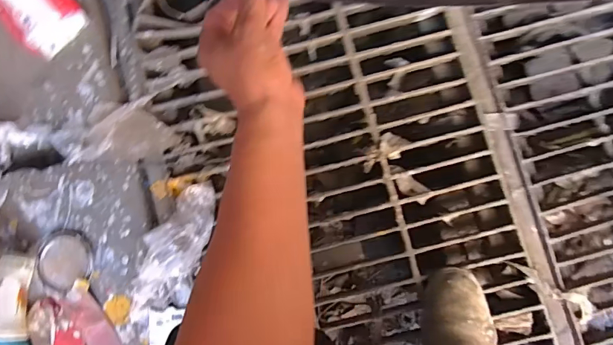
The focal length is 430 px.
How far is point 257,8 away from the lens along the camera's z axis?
0.365 m

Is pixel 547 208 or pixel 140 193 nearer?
pixel 140 193

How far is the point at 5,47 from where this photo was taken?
67.9 cm

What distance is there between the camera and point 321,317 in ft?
3.392

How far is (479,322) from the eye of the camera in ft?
2.221

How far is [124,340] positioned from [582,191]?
0.807m

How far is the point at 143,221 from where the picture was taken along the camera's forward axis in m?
0.677

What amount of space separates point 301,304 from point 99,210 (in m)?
0.501

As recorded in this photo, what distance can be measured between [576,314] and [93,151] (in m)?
0.801

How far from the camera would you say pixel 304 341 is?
1.001 feet

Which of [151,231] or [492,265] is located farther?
[492,265]

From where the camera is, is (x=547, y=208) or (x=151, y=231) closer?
(x=151, y=231)

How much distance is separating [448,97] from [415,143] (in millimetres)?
106

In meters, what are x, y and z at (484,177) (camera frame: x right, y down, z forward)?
(0.280, 0.007, 0.749)

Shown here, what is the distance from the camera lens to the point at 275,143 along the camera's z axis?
1.157 ft

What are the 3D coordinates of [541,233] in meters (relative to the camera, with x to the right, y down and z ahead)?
(0.358, 0.094, 0.738)

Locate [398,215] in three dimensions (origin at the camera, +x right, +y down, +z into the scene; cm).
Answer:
(14.2, 6.9, 72.0)

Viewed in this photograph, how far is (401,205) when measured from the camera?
0.721 m

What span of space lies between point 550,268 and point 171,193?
1.988ft

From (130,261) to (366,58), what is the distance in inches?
20.52

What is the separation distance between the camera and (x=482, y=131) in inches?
29.61
